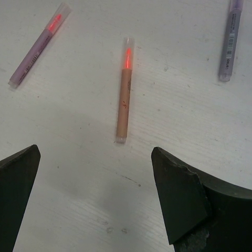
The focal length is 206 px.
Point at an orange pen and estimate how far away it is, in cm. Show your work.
Position in the image: (125, 95)
Endpoints: (120, 143), (129, 37)
Apparent size = sqrt((129 - 120)**2 + (143 - 37)**2) = 106 px
True size ~ 12.6 cm
Distance = focal length * true size / apparent size = 206 * 12.6 / 106 = 24.5 cm
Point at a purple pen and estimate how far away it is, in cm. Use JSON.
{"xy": [38, 44], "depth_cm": 24.6}
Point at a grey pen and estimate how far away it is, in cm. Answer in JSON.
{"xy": [229, 42], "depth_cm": 21.8}
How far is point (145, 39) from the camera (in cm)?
24.0
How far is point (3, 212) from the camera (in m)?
0.099
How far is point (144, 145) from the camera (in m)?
0.221
